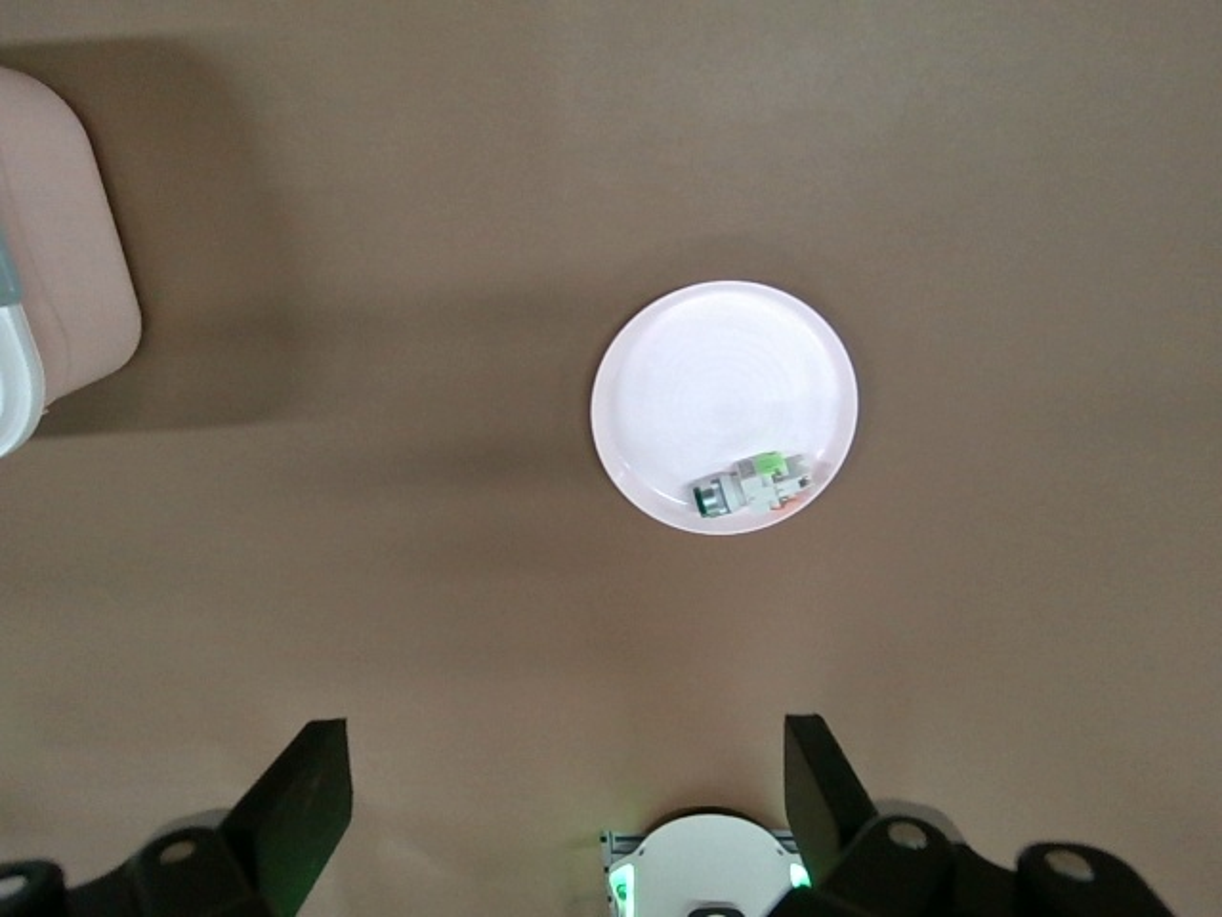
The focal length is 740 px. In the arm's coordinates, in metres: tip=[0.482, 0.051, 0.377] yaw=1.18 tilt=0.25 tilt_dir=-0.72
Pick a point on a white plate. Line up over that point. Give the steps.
White plate: at (728, 371)
Where the gripper would land: (636, 362)
Offset right in the picture ≈ 0.064 m
Offset up in the picture ≈ -0.008 m
Picture right, in the arm's axes = (cos(yaw), sin(yaw)) = (cos(1.18), sin(1.18)) = (0.381, 0.925)
Picture up, in the arm's axes = (-sin(yaw), cos(yaw)) = (-0.925, 0.381)
Move = offset right × picture right + offset up × picture up = 0.064 × (0.381, 0.925) + (-0.008) × (-0.925, 0.381) = (0.032, 0.056) m
Goal = tip + move = (0.482, 0.051) + (0.032, 0.056) = (0.514, 0.107) m
Length of the move = √(0.032² + 0.056²) = 0.064 m
Lined up already (within 0.02 m)? 0.064 ≥ 0.02, so no
